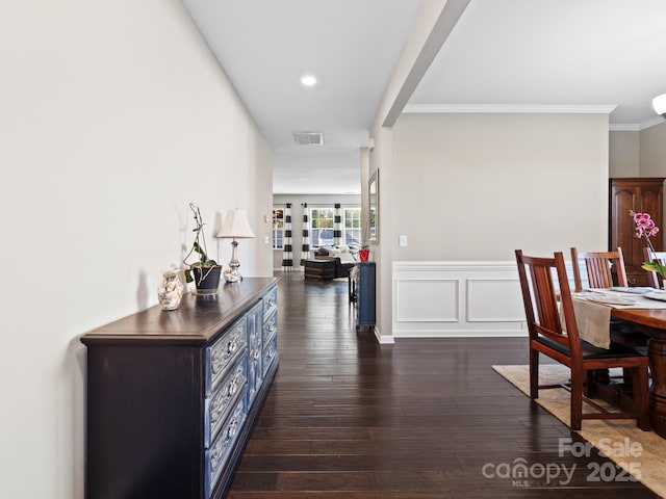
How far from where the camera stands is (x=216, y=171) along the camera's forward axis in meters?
3.07

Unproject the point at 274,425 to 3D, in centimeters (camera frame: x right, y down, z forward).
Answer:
(-36, 108, 225)

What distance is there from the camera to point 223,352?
1637 mm

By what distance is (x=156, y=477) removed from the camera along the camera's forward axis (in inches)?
53.0

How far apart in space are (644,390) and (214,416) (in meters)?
2.43

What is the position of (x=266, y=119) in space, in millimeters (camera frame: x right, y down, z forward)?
(-808, -1597, 4512)

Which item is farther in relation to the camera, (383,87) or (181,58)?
(383,87)

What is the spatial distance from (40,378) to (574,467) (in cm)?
236

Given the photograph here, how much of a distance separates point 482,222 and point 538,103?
149 cm

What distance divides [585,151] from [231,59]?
405 centimetres

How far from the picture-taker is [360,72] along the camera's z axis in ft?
10.9

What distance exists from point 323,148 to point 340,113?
5.61ft

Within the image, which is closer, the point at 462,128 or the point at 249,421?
the point at 249,421

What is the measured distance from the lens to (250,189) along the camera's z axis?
438cm

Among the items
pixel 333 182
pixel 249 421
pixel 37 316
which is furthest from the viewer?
pixel 333 182

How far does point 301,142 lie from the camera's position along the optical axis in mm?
5613

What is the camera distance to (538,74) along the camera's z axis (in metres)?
3.52

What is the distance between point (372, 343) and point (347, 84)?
8.84 feet

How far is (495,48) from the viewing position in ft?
9.97

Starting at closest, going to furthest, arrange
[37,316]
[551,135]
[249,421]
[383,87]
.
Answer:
[37,316], [249,421], [383,87], [551,135]

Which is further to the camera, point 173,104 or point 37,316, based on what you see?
point 173,104

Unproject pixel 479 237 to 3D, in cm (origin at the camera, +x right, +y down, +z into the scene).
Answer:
(172, -14, 435)

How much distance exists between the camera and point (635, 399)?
222cm
